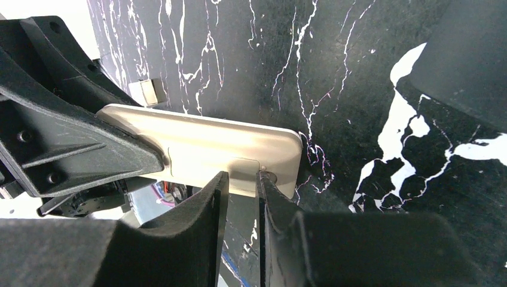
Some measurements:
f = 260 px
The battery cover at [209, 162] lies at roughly 0.15 m from the camera.
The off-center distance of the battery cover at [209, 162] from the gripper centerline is 0.02 m to the left.
